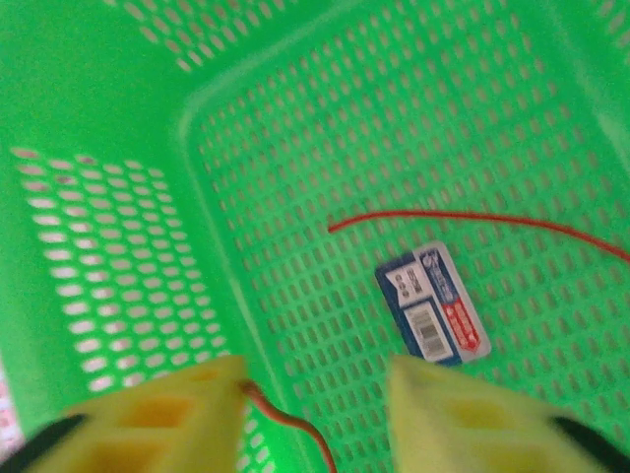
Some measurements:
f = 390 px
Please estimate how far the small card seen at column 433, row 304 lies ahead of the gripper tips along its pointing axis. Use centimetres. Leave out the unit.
7.5
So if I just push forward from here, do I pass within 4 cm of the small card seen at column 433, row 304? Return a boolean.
false
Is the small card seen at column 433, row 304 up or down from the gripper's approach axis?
down
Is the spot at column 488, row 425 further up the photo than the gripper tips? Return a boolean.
false
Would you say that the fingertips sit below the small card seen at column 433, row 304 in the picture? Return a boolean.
true
